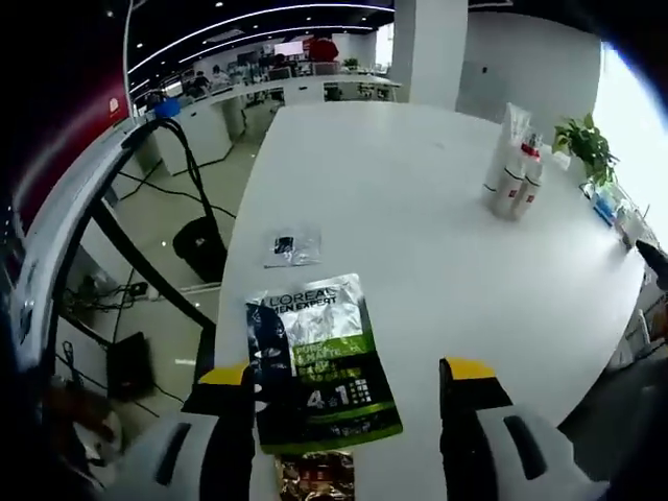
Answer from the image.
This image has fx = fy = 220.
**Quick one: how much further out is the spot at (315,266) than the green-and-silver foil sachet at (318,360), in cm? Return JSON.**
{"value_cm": 6}

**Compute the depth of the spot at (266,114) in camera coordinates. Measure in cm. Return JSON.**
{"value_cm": 339}

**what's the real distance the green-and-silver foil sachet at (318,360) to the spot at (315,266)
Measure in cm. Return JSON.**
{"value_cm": 10}

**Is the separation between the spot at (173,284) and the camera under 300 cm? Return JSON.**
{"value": true}

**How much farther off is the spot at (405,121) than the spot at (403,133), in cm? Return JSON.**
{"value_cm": 8}

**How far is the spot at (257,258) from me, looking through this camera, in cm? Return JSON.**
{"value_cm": 24}

